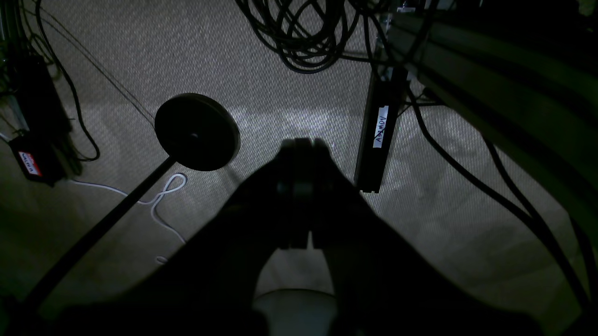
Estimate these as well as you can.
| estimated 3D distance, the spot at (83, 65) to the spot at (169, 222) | 61.4 cm |
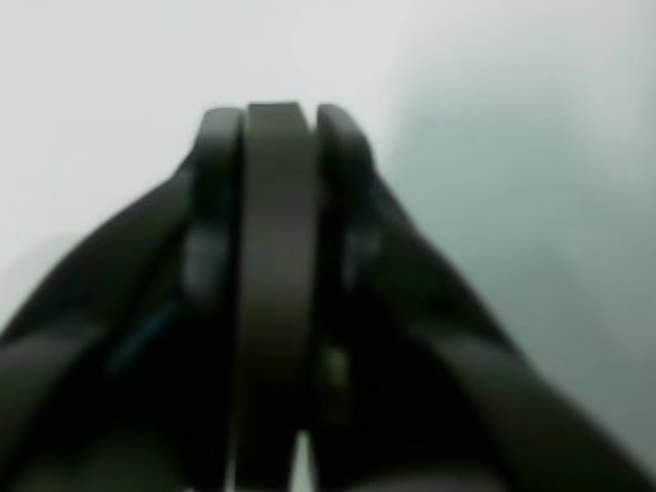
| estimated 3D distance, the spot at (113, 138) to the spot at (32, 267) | 3.1 cm |
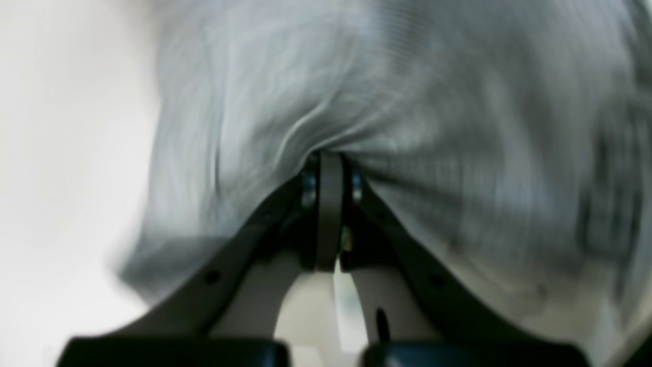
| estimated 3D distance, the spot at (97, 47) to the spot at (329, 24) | 9.8 cm |
